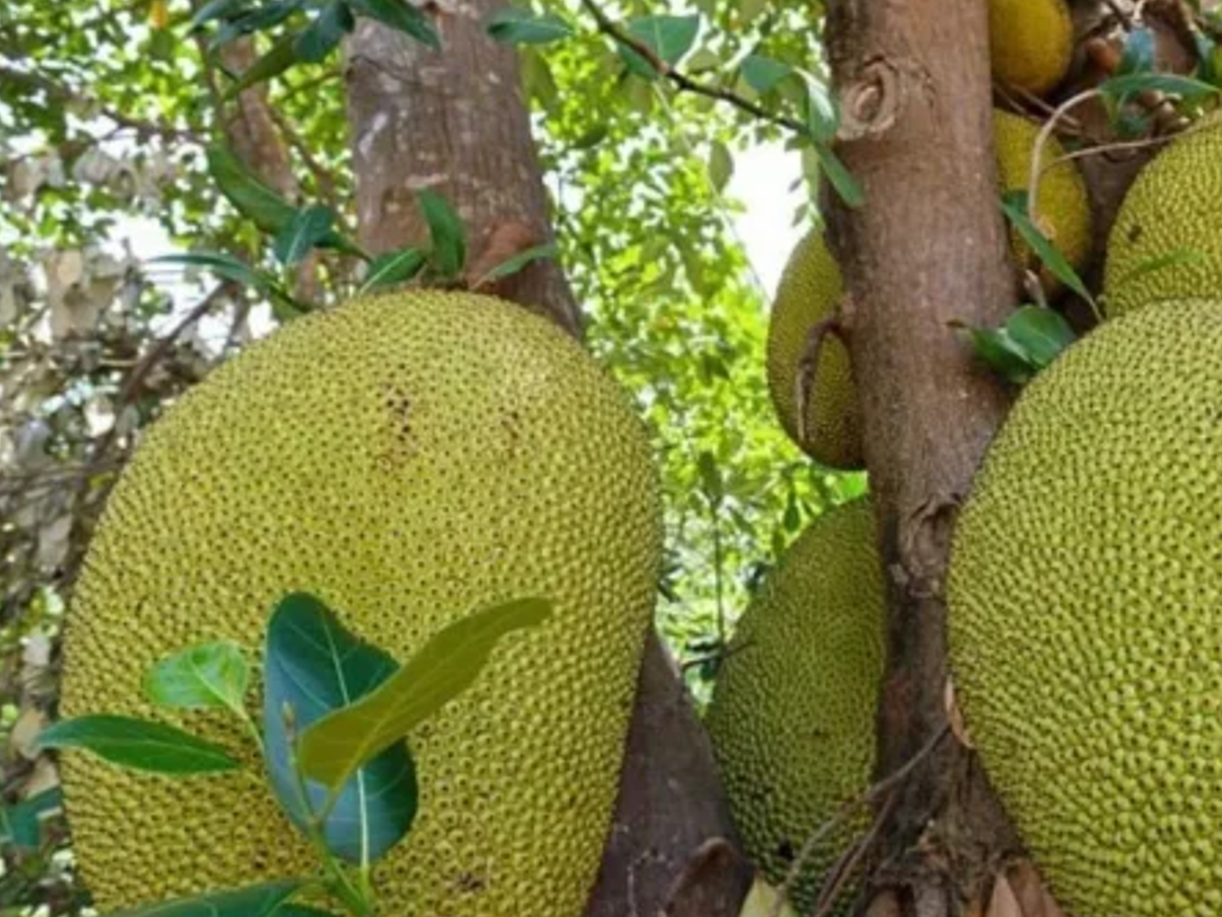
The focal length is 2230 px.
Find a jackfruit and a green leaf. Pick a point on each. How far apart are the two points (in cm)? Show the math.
Jackfruit: pixel (394, 552), depth ≈ 125.1 cm
Green leaf: pixel (315, 695), depth ≈ 101.2 cm
Difference across the image ≈ 5.3 cm
Depth difference = 125.1 - 101.2 = 23.9 cm
Total distance = sqrt(difference across the image^2 + depth difference^2) = sqrt(5.3^2 + 23.9^2) = 24.5 cm
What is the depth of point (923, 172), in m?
1.522
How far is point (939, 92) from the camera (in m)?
1.551
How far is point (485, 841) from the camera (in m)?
1.178
